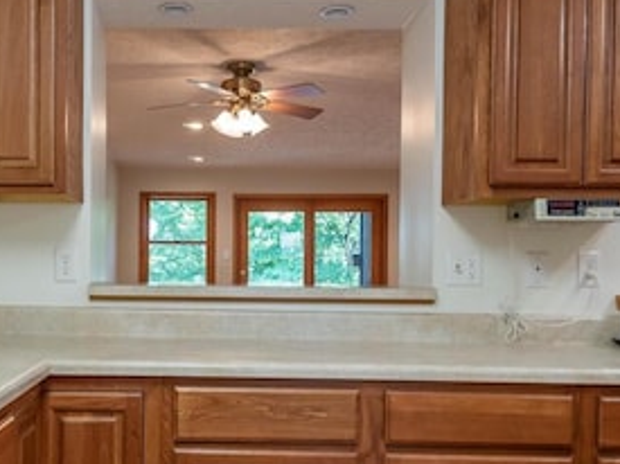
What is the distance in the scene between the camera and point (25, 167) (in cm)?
194

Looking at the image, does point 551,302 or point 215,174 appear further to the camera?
point 215,174

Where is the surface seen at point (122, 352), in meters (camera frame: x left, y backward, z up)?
(0.53, -1.88, -0.34)

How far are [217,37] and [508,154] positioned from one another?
2024mm

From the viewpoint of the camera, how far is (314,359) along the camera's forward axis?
1.88 metres

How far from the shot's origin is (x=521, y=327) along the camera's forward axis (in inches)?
94.8

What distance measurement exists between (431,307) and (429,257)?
0.18 m

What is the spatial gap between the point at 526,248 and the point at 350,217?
5755 mm

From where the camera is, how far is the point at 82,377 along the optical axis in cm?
170

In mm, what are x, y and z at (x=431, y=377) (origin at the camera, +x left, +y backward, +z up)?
(-297, -1794, -372)

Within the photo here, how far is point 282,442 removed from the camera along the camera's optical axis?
5.79 ft

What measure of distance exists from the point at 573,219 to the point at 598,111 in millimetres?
338

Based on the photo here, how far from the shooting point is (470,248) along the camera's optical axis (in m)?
2.45

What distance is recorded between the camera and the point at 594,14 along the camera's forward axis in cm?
216

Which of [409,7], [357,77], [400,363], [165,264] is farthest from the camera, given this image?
[165,264]

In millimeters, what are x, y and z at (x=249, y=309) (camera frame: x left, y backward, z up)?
(214, -2314, -266)

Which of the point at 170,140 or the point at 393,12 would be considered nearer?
the point at 393,12

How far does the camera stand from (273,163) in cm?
764

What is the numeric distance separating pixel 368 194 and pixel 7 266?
20.4 feet

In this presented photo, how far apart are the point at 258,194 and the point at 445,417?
6.30 m

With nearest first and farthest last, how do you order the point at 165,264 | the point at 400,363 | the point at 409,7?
1. the point at 400,363
2. the point at 409,7
3. the point at 165,264

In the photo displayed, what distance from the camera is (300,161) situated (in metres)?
7.46
